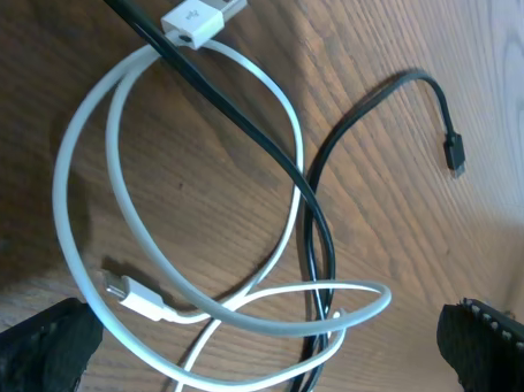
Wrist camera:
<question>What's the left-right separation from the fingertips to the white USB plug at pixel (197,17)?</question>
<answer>It's 0.021 meters to the left.</answer>
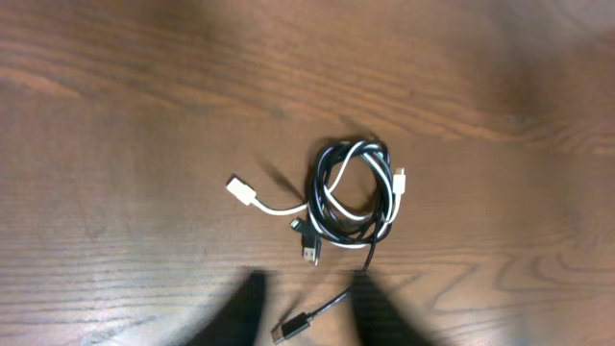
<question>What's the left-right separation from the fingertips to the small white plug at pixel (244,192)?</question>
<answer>It's 0.063 meters to the left.</answer>
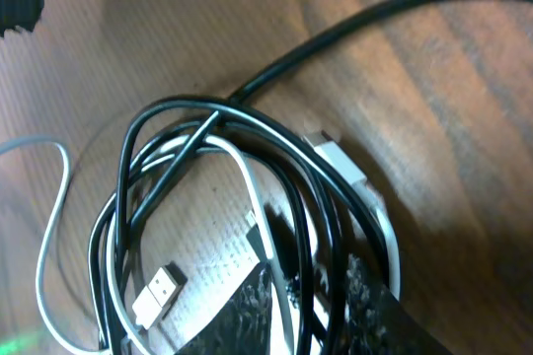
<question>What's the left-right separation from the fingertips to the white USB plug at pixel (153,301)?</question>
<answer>It's 0.065 meters to the left.</answer>
